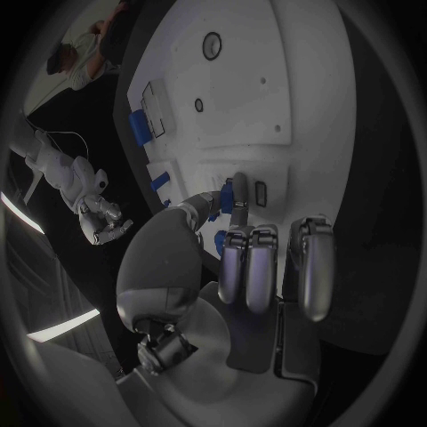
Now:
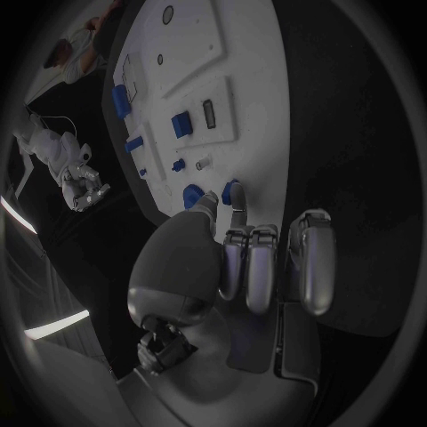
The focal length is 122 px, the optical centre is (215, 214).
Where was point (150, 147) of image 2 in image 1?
[178, 184]
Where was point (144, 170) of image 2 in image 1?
[168, 200]
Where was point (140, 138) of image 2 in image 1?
[165, 174]
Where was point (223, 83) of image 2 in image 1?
[284, 177]
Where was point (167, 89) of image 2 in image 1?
[208, 145]
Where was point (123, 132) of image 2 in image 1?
[140, 152]
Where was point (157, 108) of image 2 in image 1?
[190, 152]
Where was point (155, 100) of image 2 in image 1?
[187, 143]
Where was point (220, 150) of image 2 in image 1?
[263, 221]
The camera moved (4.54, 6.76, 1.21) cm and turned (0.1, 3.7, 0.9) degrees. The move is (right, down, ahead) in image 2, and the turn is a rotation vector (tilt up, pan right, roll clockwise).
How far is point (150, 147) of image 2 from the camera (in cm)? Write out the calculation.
In image 1: (178, 184)
Lens distortion: too large to triangulate
Estimated depth ≈ 21.2 cm
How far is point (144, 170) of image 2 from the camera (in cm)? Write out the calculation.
In image 1: (168, 200)
Lens distortion: too large to triangulate
Estimated depth ≈ 27.4 cm
